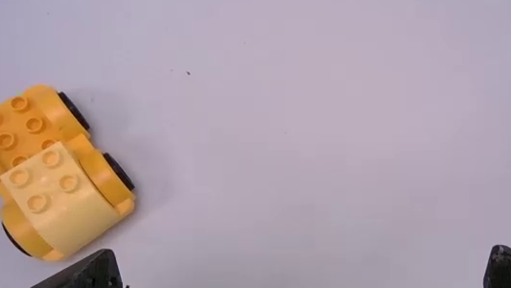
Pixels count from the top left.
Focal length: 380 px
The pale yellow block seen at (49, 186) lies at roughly 19 centimetres from the camera.
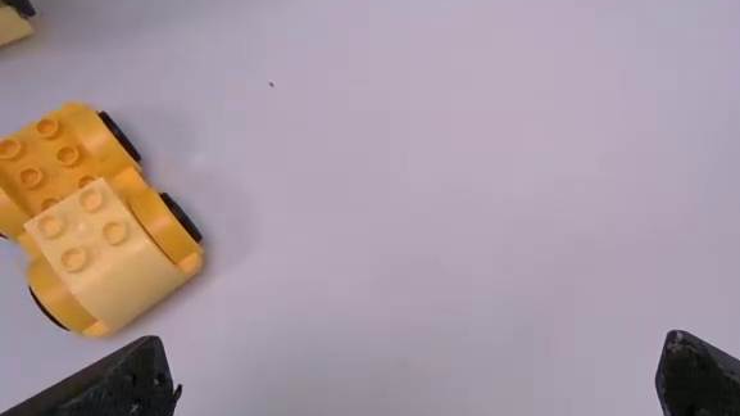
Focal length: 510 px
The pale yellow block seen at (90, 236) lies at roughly 19 centimetres from the camera.
